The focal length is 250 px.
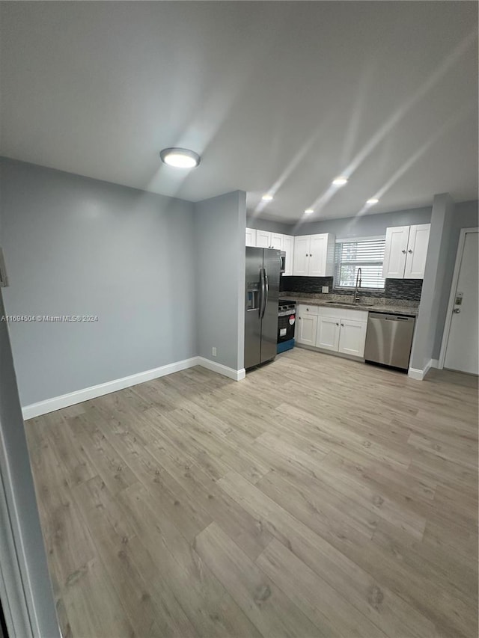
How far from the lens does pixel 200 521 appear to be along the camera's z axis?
1536 mm

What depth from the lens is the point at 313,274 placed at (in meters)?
4.91

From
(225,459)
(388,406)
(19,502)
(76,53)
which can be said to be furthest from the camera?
(388,406)

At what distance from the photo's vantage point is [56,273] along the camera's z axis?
2.54m

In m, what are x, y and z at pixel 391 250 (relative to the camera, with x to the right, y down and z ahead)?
(2.38, -1.06, 3.92)

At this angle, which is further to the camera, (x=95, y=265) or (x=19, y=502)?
(x=95, y=265)

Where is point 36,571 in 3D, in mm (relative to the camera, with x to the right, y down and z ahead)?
(-592, 737, 731)

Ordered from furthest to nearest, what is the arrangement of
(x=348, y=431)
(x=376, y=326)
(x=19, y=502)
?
(x=376, y=326) → (x=348, y=431) → (x=19, y=502)

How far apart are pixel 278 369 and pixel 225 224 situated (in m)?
2.23

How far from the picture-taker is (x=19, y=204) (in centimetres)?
227

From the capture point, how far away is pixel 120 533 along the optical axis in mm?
1462

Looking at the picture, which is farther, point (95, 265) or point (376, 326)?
point (376, 326)

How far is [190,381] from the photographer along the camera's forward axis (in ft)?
11.2

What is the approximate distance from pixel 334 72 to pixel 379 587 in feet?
8.31

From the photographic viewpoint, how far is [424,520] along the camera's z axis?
1572 millimetres

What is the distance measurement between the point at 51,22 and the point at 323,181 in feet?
7.87

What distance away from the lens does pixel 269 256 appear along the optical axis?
3.68 meters

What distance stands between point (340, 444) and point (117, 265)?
3002 millimetres

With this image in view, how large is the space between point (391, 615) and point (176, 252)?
3.64 meters

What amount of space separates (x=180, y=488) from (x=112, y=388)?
178cm

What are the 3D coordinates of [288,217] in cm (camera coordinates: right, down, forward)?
(92, -190, 470)

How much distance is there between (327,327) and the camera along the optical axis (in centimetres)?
449
